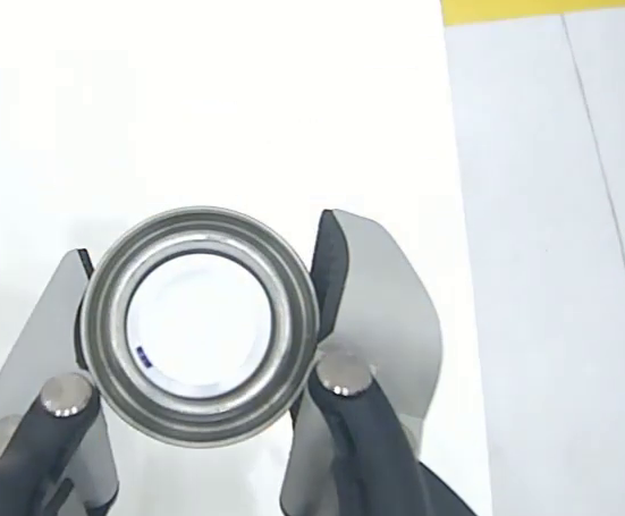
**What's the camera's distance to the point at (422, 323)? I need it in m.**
0.098 m

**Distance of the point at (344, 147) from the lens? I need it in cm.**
27.7 cm

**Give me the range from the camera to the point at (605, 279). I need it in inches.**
34.6 in

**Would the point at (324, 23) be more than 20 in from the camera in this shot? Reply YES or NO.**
NO

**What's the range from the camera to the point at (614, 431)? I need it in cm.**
84.7 cm

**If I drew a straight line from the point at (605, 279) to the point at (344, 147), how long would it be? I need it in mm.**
737 mm

